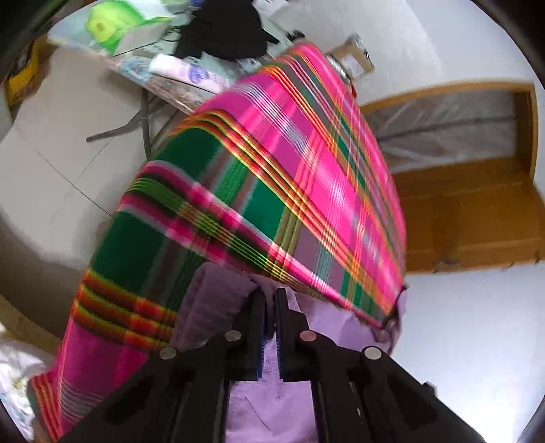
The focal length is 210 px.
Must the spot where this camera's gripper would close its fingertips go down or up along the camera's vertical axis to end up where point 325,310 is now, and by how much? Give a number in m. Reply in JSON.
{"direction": "down", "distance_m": 0.032}

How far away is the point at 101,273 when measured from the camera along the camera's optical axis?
8.0cm

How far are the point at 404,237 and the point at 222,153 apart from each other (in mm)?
757

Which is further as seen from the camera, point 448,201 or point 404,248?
point 448,201

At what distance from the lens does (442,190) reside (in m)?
1.194

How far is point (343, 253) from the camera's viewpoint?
259 mm

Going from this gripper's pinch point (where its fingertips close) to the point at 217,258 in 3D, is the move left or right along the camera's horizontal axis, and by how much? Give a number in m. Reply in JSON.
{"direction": "left", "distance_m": 0.034}

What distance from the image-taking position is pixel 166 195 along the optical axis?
0.109 metres

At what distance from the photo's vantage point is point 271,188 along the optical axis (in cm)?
17.2

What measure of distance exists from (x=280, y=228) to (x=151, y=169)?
0.110m

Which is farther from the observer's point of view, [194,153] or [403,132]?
[403,132]

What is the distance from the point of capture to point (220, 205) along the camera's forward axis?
0.135 metres

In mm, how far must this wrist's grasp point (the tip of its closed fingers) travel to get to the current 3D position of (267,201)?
75

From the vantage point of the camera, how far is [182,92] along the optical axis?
23.1 centimetres

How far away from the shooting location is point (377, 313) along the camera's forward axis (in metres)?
0.371

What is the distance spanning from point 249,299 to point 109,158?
81.6 centimetres

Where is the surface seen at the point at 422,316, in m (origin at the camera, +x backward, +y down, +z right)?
(-1.080, 0.523, 1.031)

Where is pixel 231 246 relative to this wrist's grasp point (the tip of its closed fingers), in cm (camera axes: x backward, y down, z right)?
(-0.9, -3.0, -2.6)

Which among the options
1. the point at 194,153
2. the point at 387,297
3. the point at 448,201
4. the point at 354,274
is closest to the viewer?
the point at 194,153

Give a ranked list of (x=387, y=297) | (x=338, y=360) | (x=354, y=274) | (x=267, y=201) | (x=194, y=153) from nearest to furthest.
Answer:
(x=338, y=360) < (x=194, y=153) < (x=267, y=201) < (x=354, y=274) < (x=387, y=297)

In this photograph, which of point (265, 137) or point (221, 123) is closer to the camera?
point (221, 123)

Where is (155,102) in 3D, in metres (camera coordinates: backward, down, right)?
(-0.447, -0.400, -0.337)

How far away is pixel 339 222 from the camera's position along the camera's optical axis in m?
0.257

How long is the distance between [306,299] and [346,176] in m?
0.207

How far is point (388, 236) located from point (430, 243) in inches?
37.59

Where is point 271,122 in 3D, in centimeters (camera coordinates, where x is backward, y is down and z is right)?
(-17.9, -11.2, 0.1)
